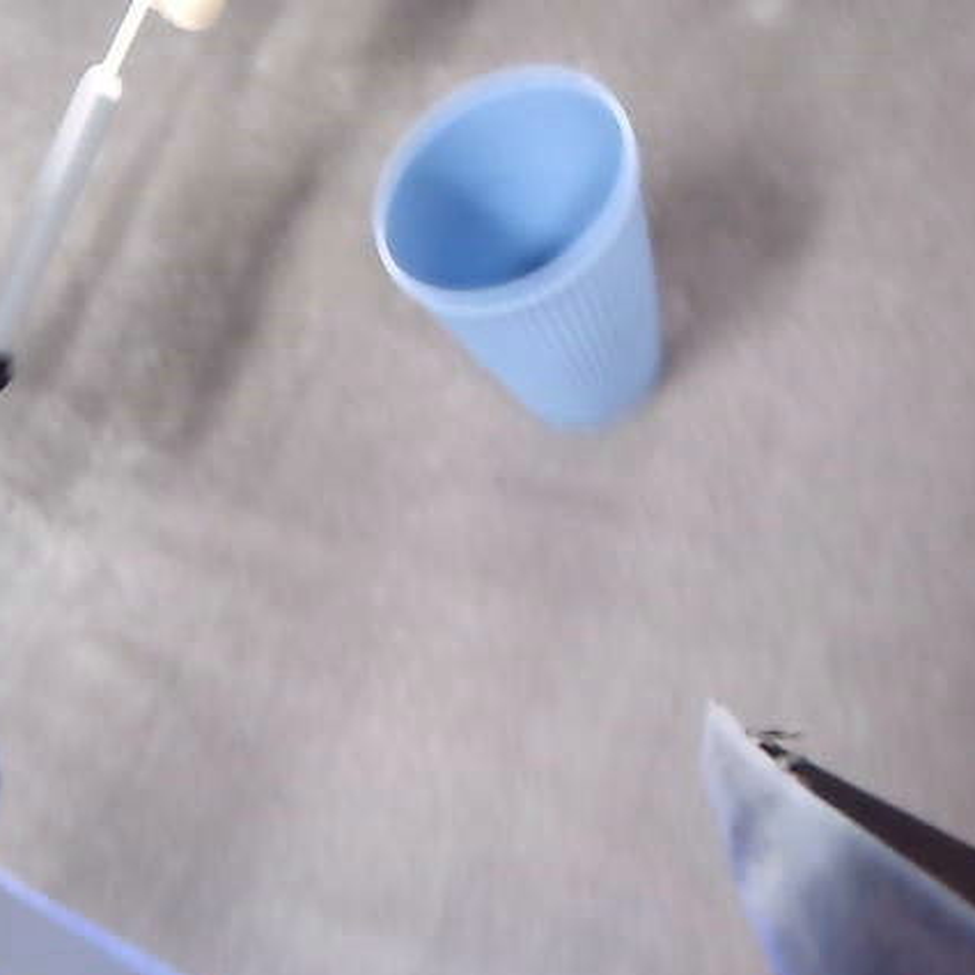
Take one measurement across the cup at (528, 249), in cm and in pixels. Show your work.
Real size ≈ 7.9 cm
Opposite edges: (385, 270), (649, 233)
Size in pixels = √((649 - 385)² + (270 - 233)²) = 267 px
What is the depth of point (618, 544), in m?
0.376
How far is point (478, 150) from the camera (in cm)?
33.9
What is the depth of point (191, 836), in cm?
40.9
